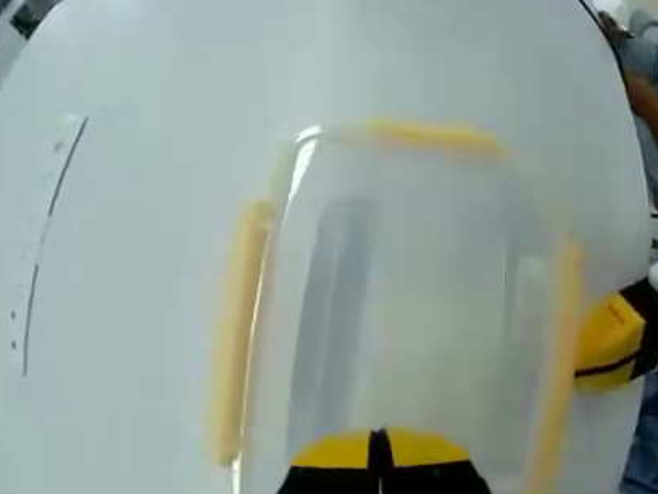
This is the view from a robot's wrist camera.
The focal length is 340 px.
What's the camera depth reading for the spot at 344,52? Round it.
26 cm.
What distance separates the spot at 166,305 from the camera? Round it.
23 cm.
Depth reading at the spot at 310,417? Round it.
19 cm.
what depth is the spot at 376,131 at
Round it.
23 cm.
The spot at 205,131 and the spot at 412,404: distance? Round it.
25 cm.
